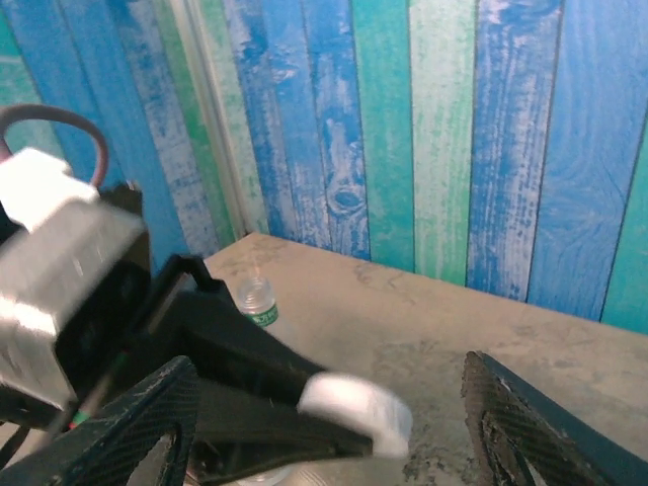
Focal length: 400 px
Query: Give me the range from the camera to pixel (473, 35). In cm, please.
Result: The camera is 50.2 centimetres from pixel (473, 35).
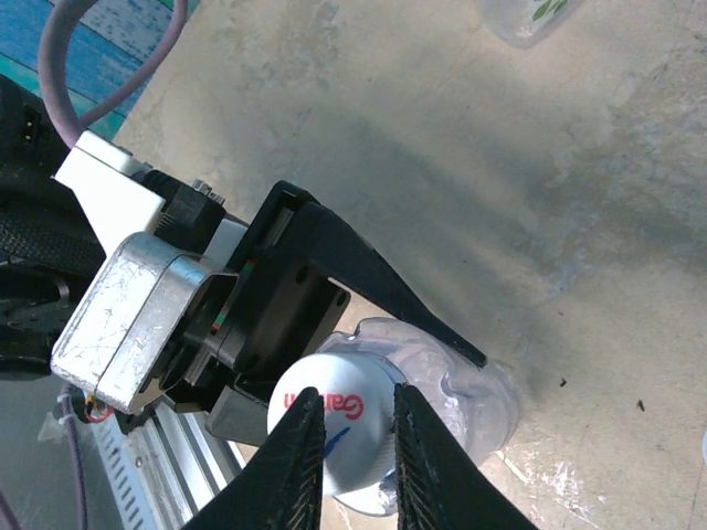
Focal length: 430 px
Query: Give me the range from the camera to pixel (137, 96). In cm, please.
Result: The camera is 59.6 centimetres from pixel (137, 96).
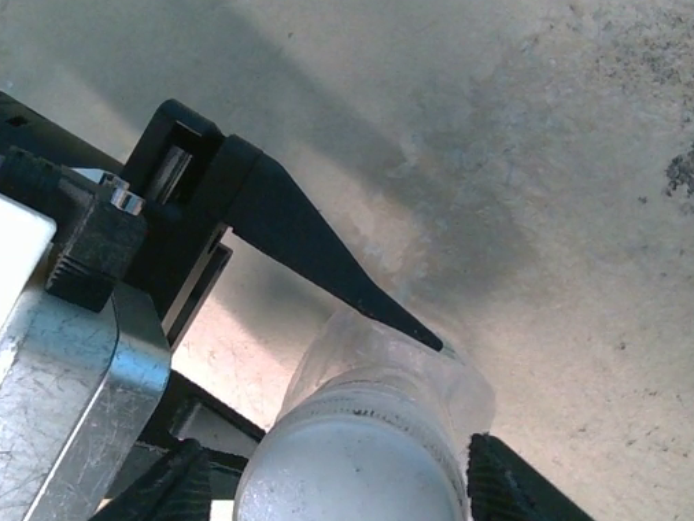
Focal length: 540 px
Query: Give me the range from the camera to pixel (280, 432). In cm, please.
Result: The camera is 9.3 centimetres from pixel (280, 432).
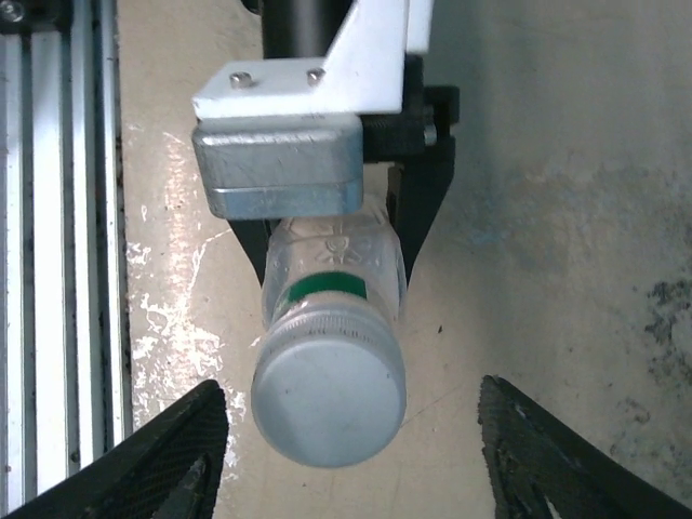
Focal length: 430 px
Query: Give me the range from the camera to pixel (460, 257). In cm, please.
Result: The camera is 30.5 centimetres from pixel (460, 257).
